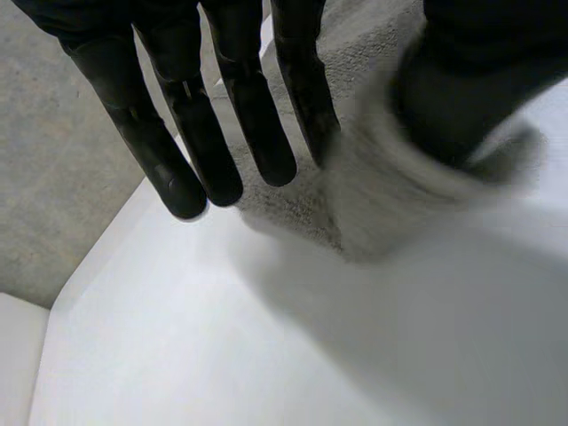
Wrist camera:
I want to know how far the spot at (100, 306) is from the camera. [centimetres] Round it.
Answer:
37
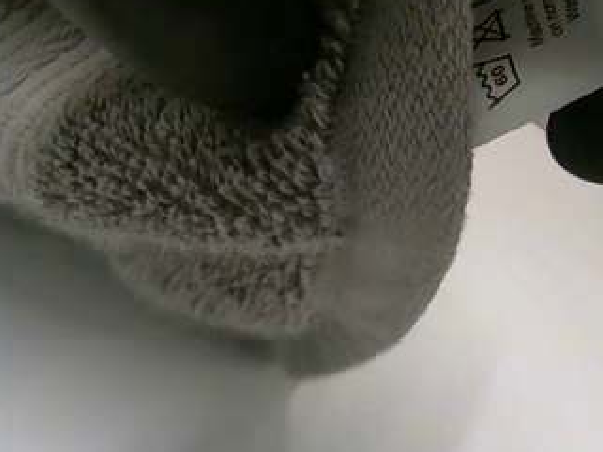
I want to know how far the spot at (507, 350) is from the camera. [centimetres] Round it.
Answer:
37
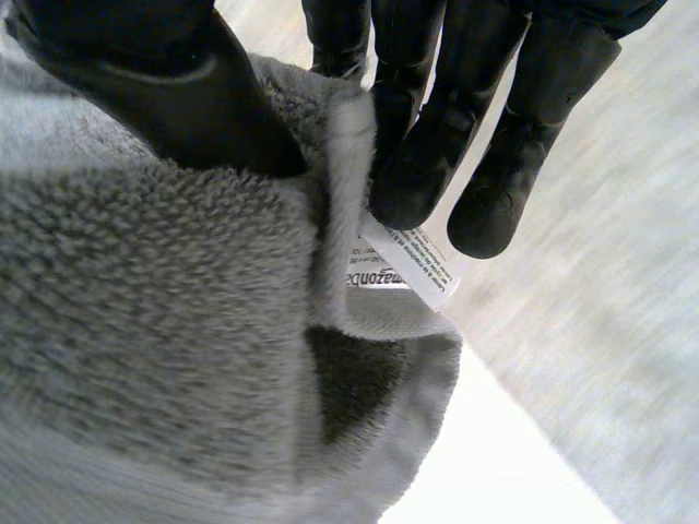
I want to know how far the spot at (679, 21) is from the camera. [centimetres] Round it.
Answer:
46
